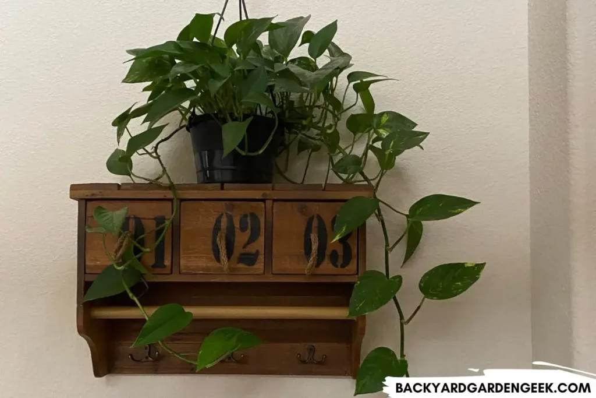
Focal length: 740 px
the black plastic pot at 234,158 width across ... 12.3cm
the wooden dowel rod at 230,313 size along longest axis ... 37.0cm
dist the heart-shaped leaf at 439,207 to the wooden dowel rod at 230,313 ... 33.8cm
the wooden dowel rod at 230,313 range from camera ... 106.7cm
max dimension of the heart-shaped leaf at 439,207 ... 10.1cm
